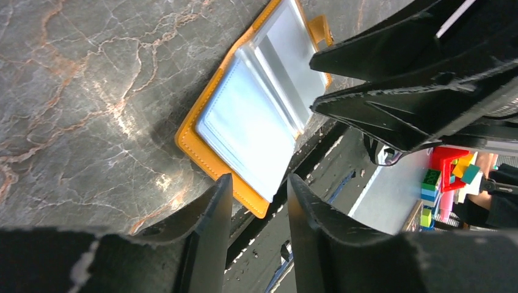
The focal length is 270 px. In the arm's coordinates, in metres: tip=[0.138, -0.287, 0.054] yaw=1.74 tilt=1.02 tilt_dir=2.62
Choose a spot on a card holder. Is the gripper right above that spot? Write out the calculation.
Card holder: pixel (191, 143)
Spot straight below the gripper: (222, 170)
Gap right in the image ≈ -0.021 m
Gap up in the image ≈ 0.021 m
Image right, in the arm's axes = (cos(yaw), sin(yaw)) = (cos(1.74), sin(1.74)) = (-0.168, 0.986)
Image up, in the arm's axes = (-sin(yaw), cos(yaw)) = (-0.986, -0.168)
Move = gap right × image right + gap up × image up = -0.021 × (-0.168, 0.986) + 0.021 × (-0.986, -0.168) = (-0.017, -0.024) m
New position = tip + move = (0.138, -0.287) + (-0.017, -0.024) = (0.121, -0.311) m
Distance to move = √((-0.017)² + (-0.024)²) = 0.029 m
Lined up (within 0.02 m)? 0.029 ≥ 0.02, so no
